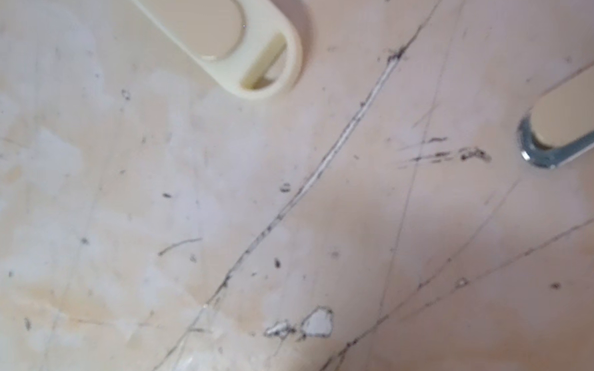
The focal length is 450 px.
**How far back from the lens is pixel [14, 186]? [centimeters] A rough figure will do. Answer in a sentence.**
The camera depth at pixel [14, 186] is 11 cm.

**Judge whether pixel [326, 51] lies more than 20 cm away from the camera.**
no

**I want to know how far pixel [446, 78] is from the camera. [centimeters] A rough figure will do. Answer in a sentence.**
From the lens, pixel [446, 78] is about 9 cm away.

**What is the distance between the camera and pixel [451, 162]? [centimeters] A rough figure will do. Answer in a sentence.**
The camera is separated from pixel [451, 162] by 9 cm.

